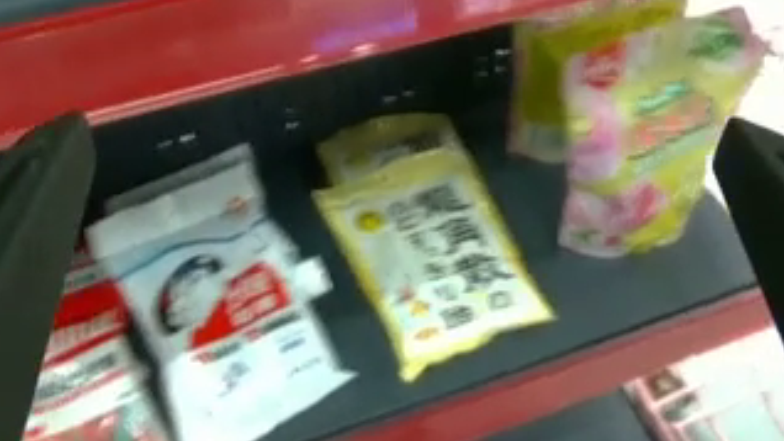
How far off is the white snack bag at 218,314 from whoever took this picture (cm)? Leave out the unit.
62.1
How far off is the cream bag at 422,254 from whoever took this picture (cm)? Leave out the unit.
66.7
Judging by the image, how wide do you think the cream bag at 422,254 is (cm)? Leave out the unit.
13.7
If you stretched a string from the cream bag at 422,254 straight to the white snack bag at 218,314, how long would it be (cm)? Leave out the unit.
17.2
